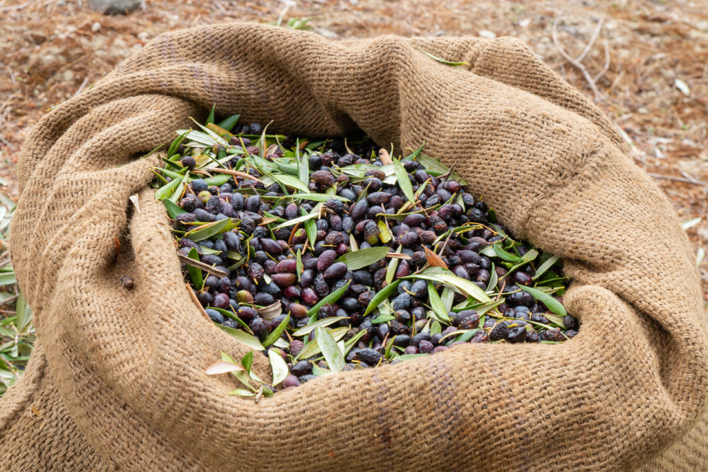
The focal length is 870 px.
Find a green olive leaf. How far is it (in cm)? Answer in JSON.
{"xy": [318, 325], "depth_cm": 62.3}
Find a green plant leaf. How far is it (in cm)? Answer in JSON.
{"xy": [451, 282], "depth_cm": 63.5}
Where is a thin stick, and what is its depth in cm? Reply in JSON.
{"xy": [582, 57], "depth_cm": 125.4}
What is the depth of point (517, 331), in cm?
60.7
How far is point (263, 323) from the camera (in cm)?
61.4
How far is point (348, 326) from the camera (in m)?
0.631
